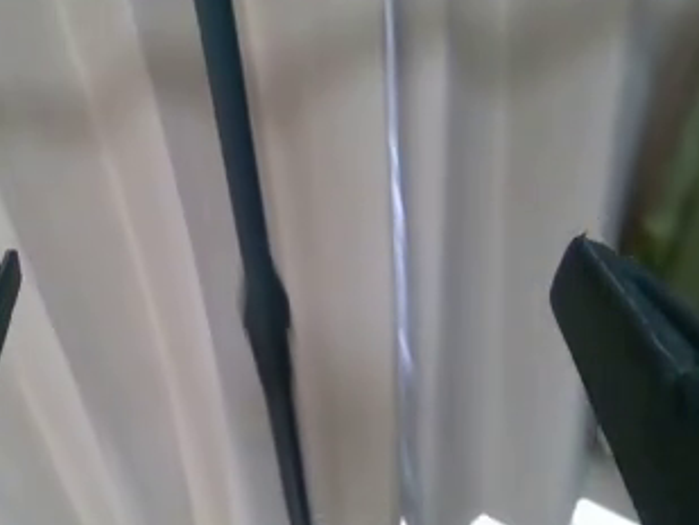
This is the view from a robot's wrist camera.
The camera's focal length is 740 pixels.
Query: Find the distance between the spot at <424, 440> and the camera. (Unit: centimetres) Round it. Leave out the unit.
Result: 92
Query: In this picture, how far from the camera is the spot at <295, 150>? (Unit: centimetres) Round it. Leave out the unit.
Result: 66
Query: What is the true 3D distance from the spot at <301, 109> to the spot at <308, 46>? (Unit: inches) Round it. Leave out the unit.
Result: 2
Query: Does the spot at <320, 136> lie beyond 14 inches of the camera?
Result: Yep.
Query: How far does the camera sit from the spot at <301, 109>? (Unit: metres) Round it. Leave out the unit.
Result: 0.64
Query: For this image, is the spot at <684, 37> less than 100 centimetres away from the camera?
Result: Yep.
